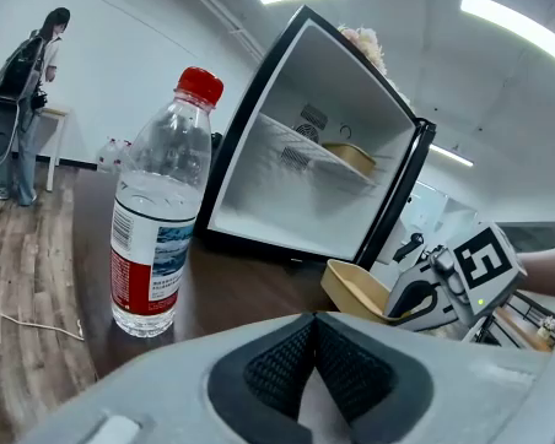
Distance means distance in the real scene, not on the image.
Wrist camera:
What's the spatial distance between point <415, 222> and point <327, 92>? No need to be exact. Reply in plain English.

approx 16 feet

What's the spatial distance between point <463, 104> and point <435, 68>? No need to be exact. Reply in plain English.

approx 3 feet

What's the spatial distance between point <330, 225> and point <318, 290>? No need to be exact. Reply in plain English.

approx 1 foot

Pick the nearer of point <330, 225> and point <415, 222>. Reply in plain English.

That's point <330, 225>.

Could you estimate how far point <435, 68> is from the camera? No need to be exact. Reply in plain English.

Its depth is about 6 feet.

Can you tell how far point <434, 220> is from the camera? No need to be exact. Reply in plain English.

It's 12 feet away.

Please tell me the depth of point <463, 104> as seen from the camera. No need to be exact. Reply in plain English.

The camera is 7 feet from point <463, 104>.

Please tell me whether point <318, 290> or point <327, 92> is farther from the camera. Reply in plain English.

Point <327, 92> is deeper.

